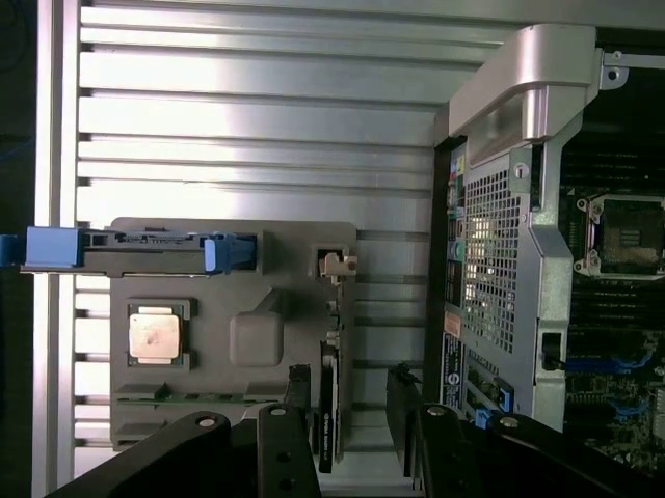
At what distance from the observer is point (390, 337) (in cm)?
38.0

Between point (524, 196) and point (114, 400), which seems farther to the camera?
point (114, 400)

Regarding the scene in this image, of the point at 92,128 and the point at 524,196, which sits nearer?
the point at 524,196

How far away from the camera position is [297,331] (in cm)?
37.1

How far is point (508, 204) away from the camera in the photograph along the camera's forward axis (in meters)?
0.25

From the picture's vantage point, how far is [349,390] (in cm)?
37.6

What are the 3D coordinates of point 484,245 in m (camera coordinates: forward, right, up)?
(0.283, 0.106, 0.006)

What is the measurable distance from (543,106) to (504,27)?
212 mm

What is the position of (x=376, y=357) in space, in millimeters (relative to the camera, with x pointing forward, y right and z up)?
(380, 42, -96)

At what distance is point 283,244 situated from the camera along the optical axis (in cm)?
36.8

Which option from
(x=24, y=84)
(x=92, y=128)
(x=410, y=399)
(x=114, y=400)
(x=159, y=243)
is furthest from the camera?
(x=24, y=84)

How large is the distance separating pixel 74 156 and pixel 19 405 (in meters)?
1.27

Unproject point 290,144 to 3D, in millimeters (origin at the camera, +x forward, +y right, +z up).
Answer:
(372, -38, 99)

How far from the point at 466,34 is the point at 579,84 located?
199mm

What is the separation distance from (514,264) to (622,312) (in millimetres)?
204

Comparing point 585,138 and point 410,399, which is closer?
point 410,399

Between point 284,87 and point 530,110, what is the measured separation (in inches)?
8.92

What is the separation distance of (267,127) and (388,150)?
0.367 feet

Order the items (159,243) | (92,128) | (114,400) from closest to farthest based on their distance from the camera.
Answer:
(159,243)
(114,400)
(92,128)

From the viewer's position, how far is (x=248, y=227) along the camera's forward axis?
369 millimetres

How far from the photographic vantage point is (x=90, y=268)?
0.711 ft

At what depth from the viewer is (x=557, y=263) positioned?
0.686 ft

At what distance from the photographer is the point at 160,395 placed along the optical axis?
353 mm
